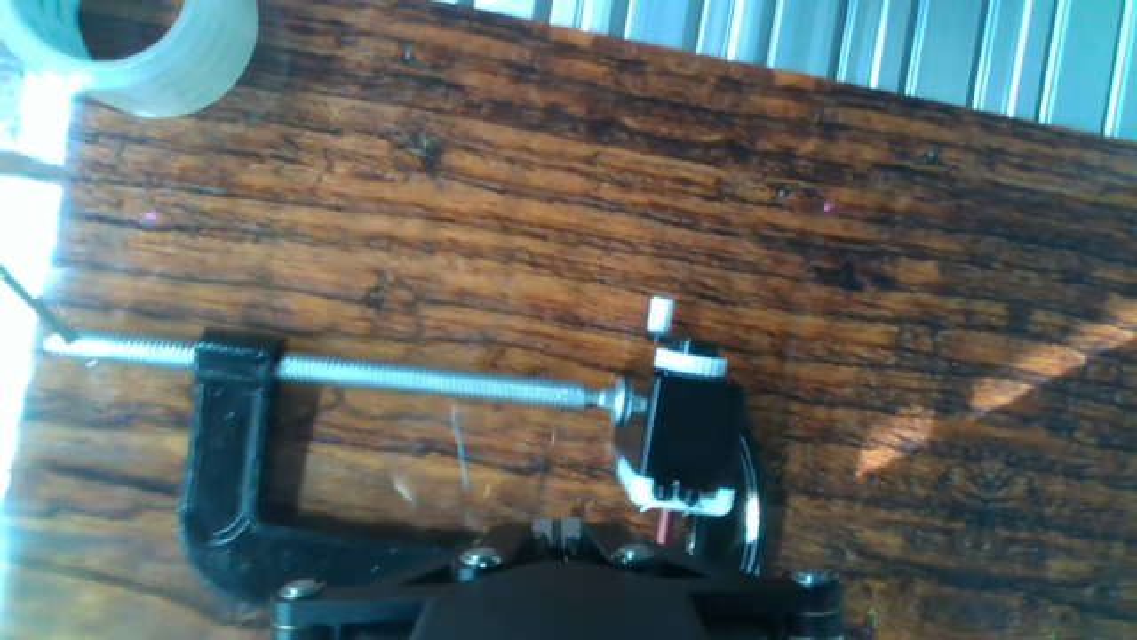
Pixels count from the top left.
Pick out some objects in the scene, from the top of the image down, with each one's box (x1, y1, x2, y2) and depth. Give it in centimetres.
1. clear tape roll: [0, 0, 258, 117], 37.0 cm
2. black c-clamp: [179, 331, 441, 603], 39.9 cm

